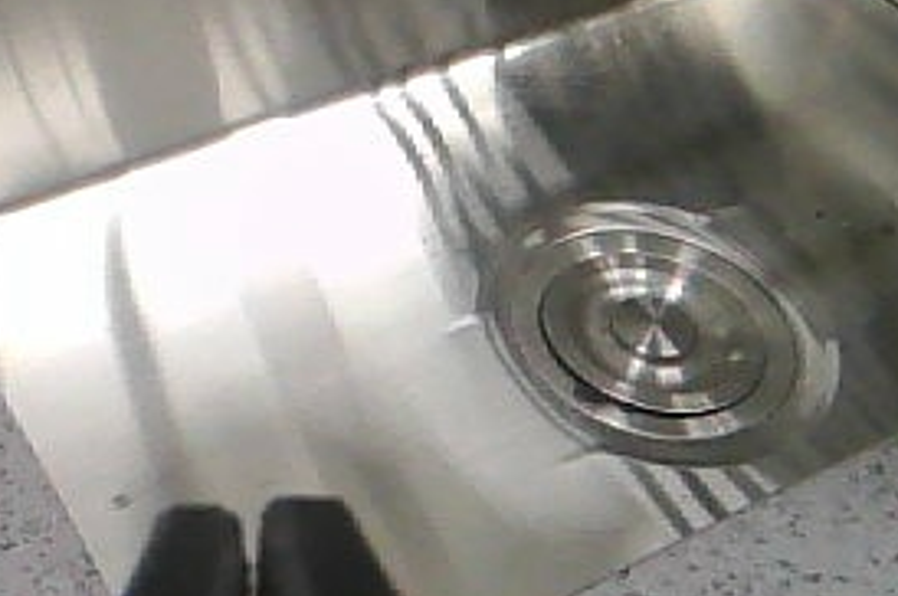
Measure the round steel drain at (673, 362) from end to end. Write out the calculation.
Physical size ≈ 12.4 cm
Edge pixels: (558, 220), (750, 457)
Apparent size = √((750 - 558)² + (457 - 220)²) = 305 px
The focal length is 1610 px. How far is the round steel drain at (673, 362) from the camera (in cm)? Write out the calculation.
Depth = focal length · physical size / apparent size = 1610 · 12.4 / 305 = 65.5 cm
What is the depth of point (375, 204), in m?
0.666
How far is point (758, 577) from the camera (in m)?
0.306
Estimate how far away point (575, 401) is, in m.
0.605
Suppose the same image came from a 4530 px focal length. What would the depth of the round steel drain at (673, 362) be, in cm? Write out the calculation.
Depth = focal length · physical size / apparent size = 4530 · 12.4 / 305 = 184.2 cm
